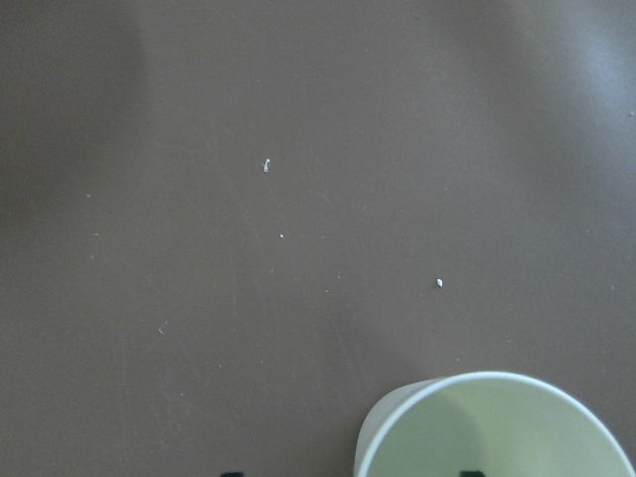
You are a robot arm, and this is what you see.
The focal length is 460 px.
(1) How far does the surface at (455, 59) lie from the point of view of this shot in inches?
Solution: 9.6 inches
(2) how far away is the surface at (545, 171) from the camera in this shot
Report lengths in inches.
Solution: 9.1 inches
(3) Can you tell how far the surface at (112, 385) is from the camera in inches?
Solution: 7.9 inches
